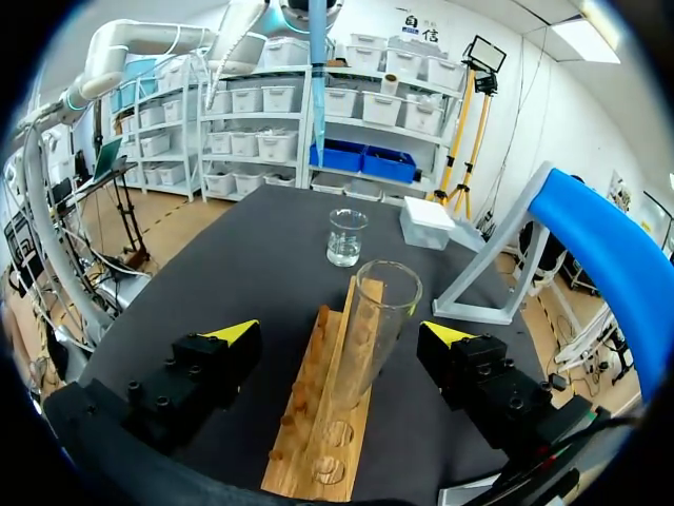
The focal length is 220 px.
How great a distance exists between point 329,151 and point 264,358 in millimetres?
1627

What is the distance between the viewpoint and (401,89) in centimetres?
153.0

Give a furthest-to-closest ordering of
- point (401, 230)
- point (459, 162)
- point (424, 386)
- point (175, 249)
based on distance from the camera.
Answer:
point (459, 162) > point (175, 249) > point (401, 230) > point (424, 386)

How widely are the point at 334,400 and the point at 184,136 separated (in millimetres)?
2590

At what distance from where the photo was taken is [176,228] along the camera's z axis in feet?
5.49

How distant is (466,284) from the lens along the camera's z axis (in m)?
0.28

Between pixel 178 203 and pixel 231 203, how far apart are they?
2.393 ft

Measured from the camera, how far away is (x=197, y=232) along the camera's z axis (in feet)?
5.50

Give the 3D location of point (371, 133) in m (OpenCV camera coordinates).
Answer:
(0.297, -1.126, 2.007)

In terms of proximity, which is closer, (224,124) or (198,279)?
(198,279)

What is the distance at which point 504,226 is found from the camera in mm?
225

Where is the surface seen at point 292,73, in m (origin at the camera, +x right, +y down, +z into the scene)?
(-0.445, -1.561, 1.525)

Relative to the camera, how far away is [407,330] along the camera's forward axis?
0.958ft

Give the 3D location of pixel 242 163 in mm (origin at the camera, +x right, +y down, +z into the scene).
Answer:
(-1077, -897, 2140)

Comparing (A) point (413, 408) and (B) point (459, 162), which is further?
(B) point (459, 162)

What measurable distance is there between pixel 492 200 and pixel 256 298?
8.504 feet

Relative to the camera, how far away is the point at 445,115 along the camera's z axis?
1.63 metres

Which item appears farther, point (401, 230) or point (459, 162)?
point (459, 162)

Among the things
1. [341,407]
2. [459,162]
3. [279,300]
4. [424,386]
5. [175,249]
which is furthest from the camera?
[459,162]

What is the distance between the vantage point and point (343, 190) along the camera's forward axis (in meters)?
1.90

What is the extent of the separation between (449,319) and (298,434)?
272 millimetres

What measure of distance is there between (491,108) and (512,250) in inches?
64.69

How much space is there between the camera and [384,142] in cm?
203.5
